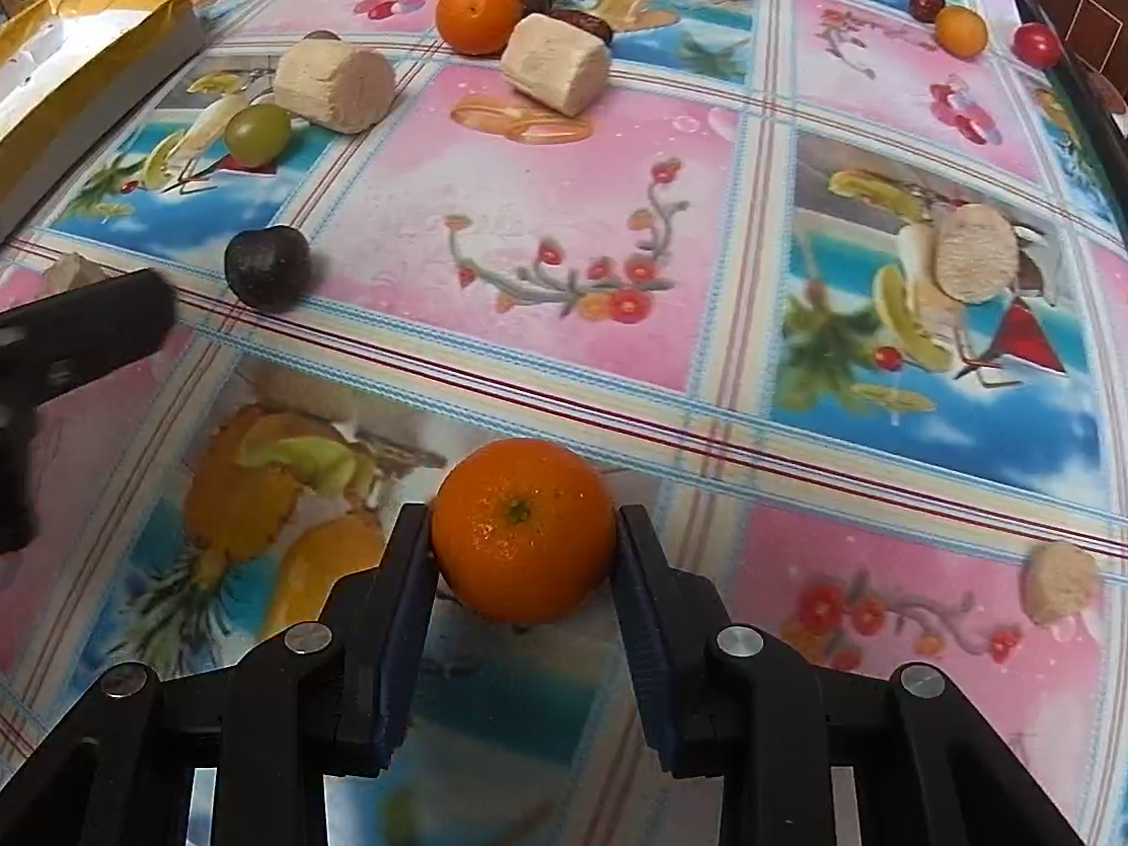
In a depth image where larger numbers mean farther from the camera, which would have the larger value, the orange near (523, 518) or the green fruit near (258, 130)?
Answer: the green fruit
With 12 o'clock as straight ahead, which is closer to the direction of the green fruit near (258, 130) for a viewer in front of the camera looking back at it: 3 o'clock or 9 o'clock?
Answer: 3 o'clock
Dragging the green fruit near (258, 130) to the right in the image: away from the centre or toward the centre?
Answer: toward the centre
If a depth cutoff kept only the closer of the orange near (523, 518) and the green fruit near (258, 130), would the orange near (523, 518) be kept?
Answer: yes
